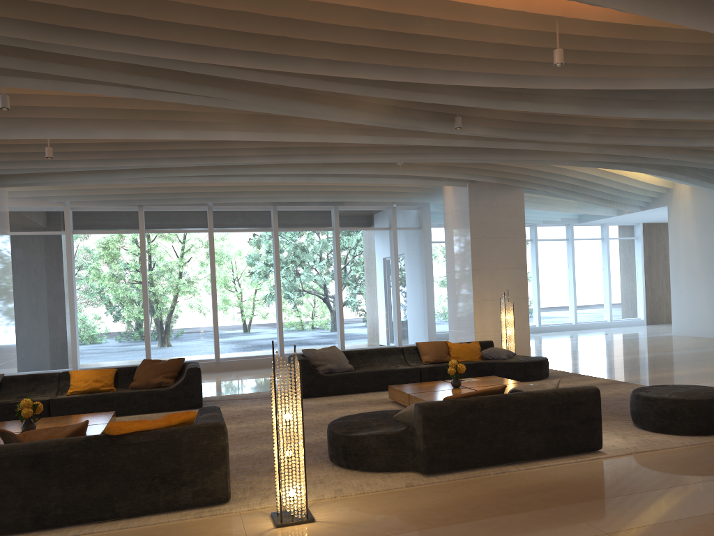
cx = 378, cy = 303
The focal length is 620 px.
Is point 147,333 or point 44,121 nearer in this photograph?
point 44,121

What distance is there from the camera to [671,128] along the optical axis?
896cm

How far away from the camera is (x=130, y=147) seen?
28.7 feet

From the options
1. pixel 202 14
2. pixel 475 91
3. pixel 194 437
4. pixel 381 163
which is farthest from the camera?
pixel 381 163

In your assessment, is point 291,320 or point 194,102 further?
point 291,320

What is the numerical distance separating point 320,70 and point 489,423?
11.4 feet

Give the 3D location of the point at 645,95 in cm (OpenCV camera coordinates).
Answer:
(322, -250, 746)

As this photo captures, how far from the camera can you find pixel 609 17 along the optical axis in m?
5.81

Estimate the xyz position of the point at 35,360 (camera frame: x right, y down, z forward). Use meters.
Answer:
(-6.83, 1.13, 12.31)

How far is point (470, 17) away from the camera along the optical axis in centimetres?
547

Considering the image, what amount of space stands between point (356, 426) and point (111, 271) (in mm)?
9205

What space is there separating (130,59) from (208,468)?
3.43 metres

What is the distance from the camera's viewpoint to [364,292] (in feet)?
47.1

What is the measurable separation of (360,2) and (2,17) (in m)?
2.71

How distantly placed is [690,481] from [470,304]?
8.02 metres

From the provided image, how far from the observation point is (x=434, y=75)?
6.06 metres

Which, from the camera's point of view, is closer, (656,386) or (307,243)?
(656,386)

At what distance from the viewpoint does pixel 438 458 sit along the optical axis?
486cm

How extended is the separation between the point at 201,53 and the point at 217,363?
881 centimetres

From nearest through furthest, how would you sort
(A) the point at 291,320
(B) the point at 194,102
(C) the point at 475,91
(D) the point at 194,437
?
(D) the point at 194,437 < (B) the point at 194,102 < (C) the point at 475,91 < (A) the point at 291,320

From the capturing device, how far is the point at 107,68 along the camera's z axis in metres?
5.55

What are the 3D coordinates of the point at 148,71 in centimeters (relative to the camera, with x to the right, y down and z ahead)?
(-214, -216, 576)

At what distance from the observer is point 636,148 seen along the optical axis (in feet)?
32.4
